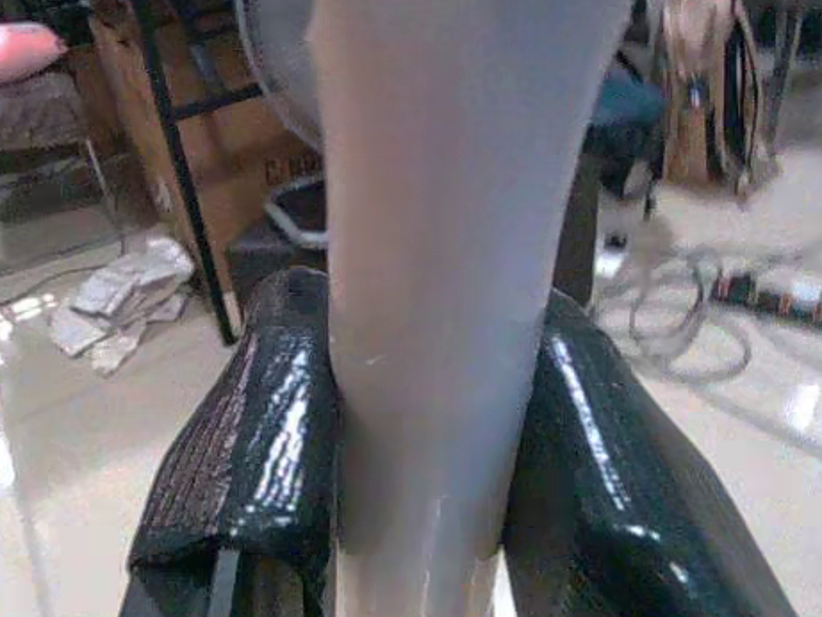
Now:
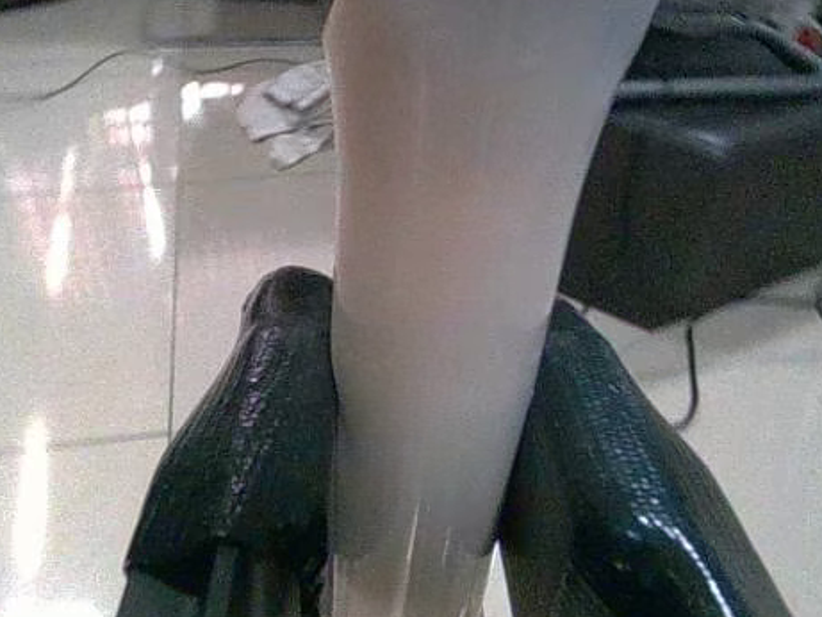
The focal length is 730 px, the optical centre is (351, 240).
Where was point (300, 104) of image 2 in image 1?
[107, 310]
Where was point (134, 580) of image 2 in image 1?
on the gripper
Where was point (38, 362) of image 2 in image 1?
out of view
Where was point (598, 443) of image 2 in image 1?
on the gripper
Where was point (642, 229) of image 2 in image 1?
hidden
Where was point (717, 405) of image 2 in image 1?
hidden
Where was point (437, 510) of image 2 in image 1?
moved
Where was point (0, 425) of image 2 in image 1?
out of view
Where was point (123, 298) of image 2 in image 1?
out of view
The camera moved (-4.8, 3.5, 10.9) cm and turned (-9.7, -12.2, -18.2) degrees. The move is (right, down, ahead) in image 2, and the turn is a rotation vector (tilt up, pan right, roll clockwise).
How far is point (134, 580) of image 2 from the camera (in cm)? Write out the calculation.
Same point in image 1: it moves with the camera, so can't triangulate
Depth by eye ~ 5.7 cm
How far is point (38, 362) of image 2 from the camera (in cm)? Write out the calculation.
Same point in image 1: out of view, so can't triangulate
Depth by eye ~ 91.6 cm
